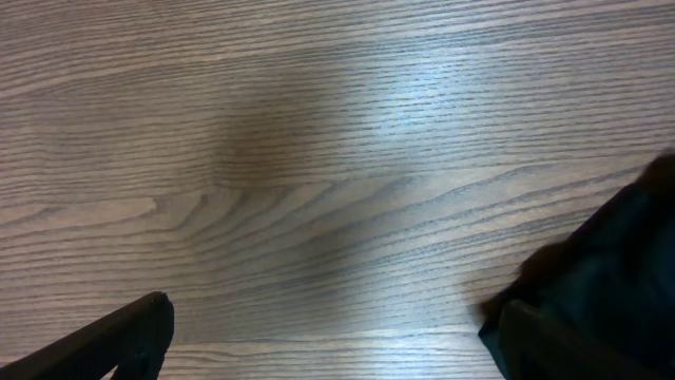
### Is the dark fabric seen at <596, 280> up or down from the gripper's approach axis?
down

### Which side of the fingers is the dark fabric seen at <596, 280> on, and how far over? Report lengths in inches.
7.3 in right

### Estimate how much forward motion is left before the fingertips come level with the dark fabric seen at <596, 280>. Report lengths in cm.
11.9 cm

